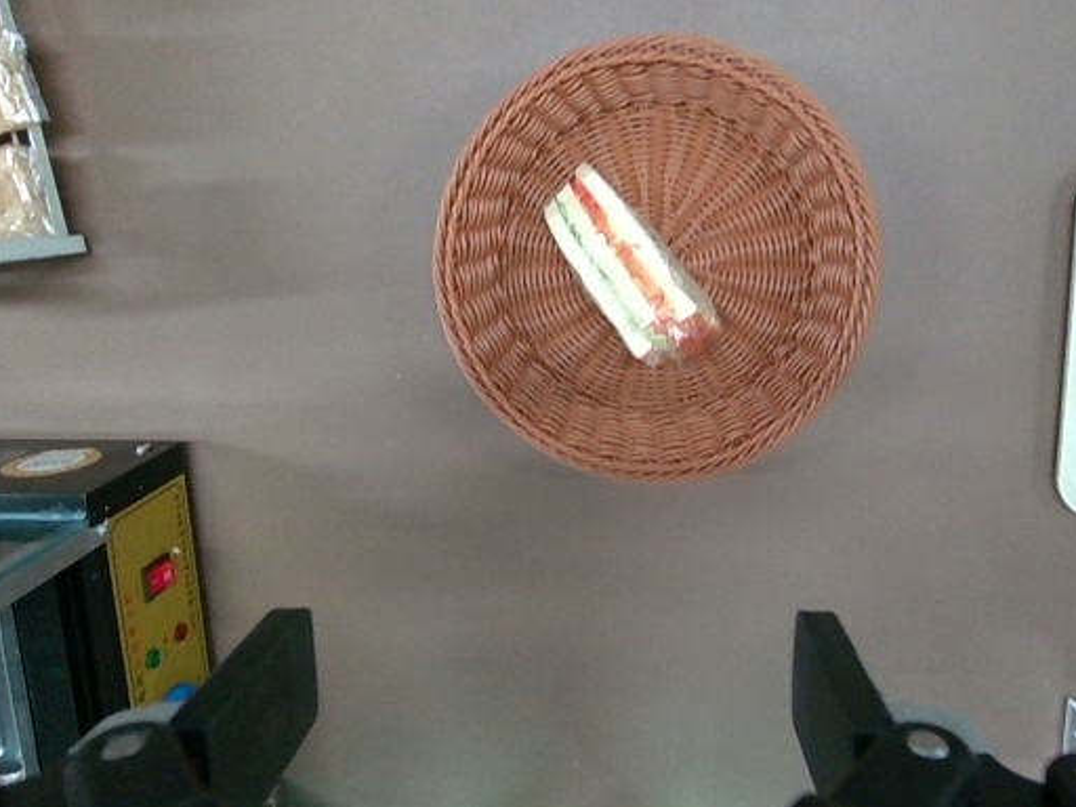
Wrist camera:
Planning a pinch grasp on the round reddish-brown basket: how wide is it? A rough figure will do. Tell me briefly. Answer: About 29 cm.
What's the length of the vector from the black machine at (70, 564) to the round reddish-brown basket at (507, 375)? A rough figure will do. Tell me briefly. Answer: Around 30 cm, point to point.
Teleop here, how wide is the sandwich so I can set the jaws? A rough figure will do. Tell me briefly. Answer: Close to 5 cm.
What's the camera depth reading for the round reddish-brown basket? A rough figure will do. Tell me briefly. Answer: 57 cm from the camera.
